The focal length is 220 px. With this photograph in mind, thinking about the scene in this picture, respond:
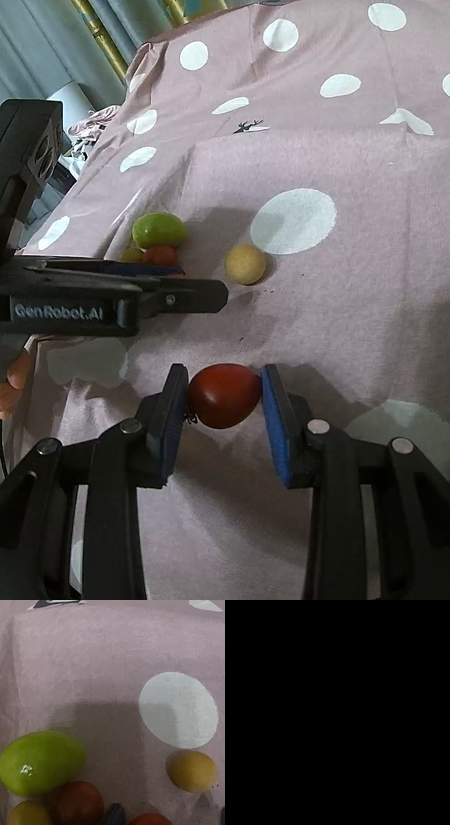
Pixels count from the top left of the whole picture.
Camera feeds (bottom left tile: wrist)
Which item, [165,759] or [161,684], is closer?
[165,759]

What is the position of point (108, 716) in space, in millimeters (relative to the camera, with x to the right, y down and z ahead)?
(-3, 3, 156)

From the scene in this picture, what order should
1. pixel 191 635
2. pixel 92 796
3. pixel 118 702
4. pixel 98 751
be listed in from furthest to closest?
1. pixel 191 635
2. pixel 118 702
3. pixel 98 751
4. pixel 92 796

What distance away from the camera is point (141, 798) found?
0.410 feet

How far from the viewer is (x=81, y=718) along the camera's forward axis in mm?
153

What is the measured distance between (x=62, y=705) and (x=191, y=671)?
4.54 inches

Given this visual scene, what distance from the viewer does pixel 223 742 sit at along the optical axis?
150 millimetres

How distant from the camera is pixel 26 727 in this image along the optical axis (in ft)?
0.469

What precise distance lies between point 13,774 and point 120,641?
0.448 ft

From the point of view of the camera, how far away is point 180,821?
0.117m

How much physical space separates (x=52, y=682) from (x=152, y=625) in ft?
0.338

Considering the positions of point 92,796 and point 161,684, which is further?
point 161,684

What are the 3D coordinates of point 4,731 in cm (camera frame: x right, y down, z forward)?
(-7.3, 0.9, 13.1)

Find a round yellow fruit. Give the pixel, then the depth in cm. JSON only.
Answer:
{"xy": [191, 771], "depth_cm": 11.7}

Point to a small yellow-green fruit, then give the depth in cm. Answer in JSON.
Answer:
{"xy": [30, 823], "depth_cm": 9.3}

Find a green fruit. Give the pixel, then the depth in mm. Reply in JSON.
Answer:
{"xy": [40, 762], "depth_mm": 103}

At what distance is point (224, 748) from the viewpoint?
147 millimetres

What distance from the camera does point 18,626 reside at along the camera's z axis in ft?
0.558

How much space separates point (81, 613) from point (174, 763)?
0.151 metres

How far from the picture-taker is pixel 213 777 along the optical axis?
117 mm

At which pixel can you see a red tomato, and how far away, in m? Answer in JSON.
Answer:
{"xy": [77, 806], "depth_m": 0.102}
